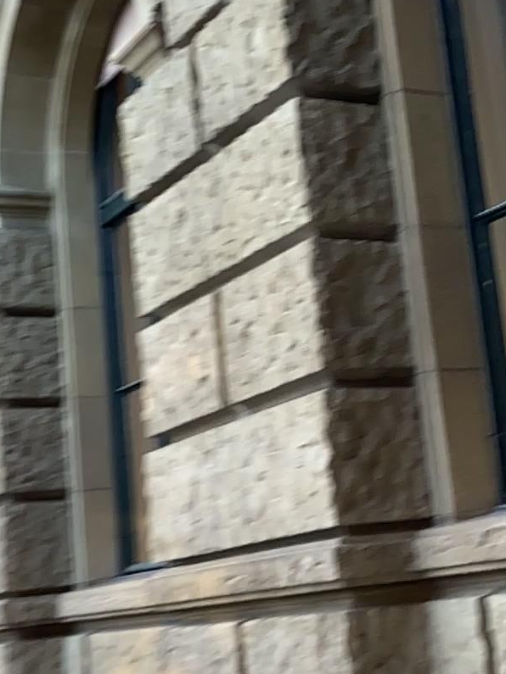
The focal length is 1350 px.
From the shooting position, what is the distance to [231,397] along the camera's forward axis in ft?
15.8

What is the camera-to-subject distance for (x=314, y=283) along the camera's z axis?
176 inches

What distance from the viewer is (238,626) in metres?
4.77

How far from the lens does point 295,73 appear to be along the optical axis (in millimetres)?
4636

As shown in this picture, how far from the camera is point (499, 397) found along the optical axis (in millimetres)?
4588

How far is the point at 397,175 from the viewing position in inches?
184

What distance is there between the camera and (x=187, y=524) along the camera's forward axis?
16.5 feet
